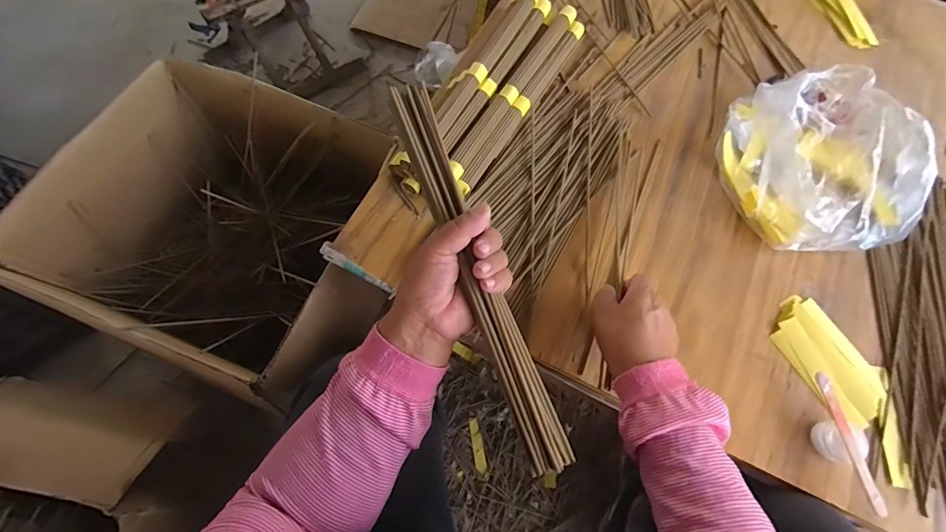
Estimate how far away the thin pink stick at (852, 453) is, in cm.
39.5
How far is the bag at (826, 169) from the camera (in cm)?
48.3
